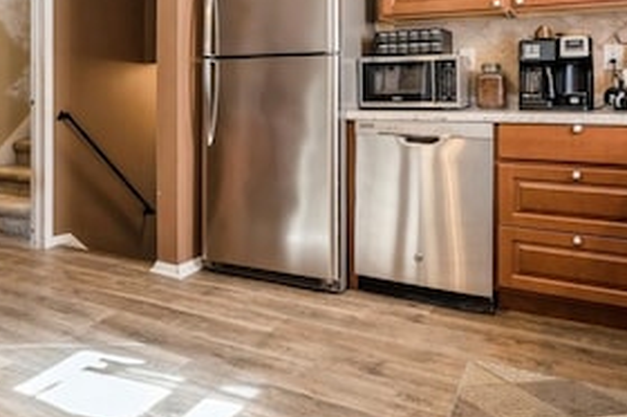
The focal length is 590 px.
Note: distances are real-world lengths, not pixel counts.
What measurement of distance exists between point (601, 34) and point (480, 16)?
579mm

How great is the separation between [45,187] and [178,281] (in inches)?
46.2

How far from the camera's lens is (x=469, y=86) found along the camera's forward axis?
356 centimetres

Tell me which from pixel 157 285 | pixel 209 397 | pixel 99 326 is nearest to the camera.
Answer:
pixel 209 397

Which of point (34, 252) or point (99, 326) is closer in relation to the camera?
point (99, 326)

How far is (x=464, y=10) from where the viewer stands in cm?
323

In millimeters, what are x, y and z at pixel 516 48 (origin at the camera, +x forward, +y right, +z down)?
(3521, 1081, -919)

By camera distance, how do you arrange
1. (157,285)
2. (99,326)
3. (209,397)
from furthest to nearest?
(157,285), (99,326), (209,397)

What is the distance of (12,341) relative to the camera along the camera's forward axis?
231 cm

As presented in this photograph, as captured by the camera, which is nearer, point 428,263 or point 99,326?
point 99,326

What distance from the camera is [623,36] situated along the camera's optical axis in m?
3.36

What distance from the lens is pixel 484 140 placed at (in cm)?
300

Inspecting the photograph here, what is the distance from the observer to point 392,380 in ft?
7.66

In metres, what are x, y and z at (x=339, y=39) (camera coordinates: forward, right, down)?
(3.05, 0.12, -0.88)

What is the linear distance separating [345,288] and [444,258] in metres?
0.52

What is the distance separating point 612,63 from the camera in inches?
134

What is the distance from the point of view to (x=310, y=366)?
238 centimetres

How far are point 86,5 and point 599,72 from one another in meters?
3.15

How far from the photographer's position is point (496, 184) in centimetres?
305

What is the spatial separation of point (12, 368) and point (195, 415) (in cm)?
73

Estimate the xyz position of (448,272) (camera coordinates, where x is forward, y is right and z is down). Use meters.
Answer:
(3.16, 0.60, 0.27)

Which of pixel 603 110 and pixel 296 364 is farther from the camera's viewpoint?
pixel 603 110

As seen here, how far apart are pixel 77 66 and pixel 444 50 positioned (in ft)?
7.82
